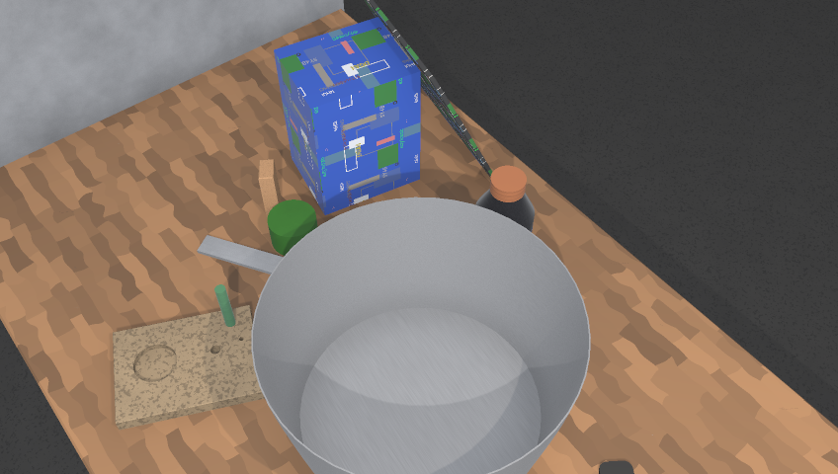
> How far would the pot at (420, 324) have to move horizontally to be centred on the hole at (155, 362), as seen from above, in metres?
0.235 m
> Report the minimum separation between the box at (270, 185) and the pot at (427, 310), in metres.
0.139 m
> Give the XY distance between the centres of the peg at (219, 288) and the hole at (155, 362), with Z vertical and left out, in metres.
0.073 m
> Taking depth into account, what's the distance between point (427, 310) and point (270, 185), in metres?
0.194 m
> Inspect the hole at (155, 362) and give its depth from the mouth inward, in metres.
0.007 m
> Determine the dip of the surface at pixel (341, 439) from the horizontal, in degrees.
0 deg
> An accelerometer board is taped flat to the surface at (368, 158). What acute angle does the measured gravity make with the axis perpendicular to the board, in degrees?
90 deg
